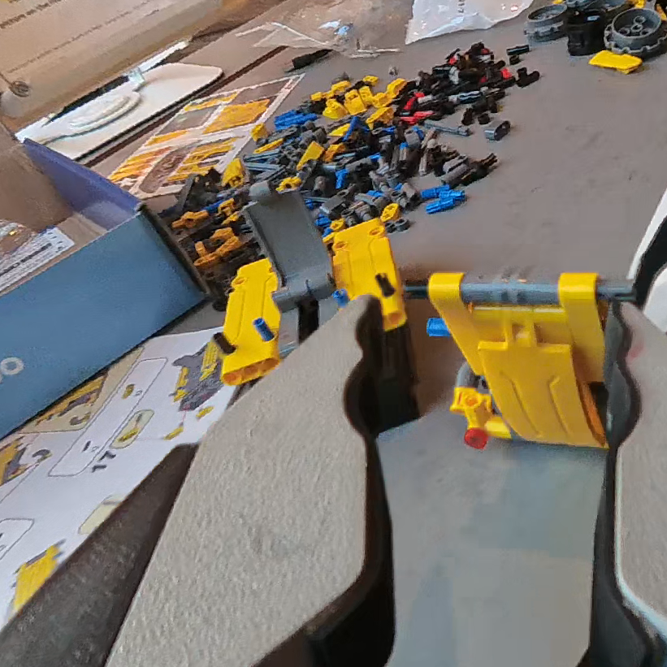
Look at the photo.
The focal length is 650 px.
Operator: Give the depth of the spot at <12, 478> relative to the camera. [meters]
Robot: 0.312 m.
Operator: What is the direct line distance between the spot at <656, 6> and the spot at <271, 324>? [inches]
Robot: 13.7 in.
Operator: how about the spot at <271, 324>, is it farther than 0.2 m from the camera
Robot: Yes.
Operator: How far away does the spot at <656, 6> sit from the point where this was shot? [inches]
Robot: 16.0 in.
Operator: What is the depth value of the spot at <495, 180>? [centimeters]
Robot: 34.7 cm.
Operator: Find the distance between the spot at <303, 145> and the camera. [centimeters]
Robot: 46.8 cm.
